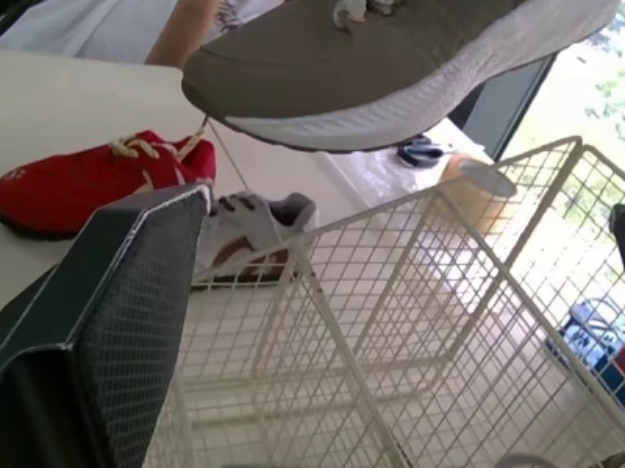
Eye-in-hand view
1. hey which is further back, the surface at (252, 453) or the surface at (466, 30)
surface at (252, 453)
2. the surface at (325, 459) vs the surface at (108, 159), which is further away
surface at (108, 159)
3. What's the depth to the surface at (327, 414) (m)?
0.398
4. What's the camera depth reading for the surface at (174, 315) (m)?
0.089
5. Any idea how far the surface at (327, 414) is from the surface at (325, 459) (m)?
0.036
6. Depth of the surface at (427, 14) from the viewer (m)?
0.273
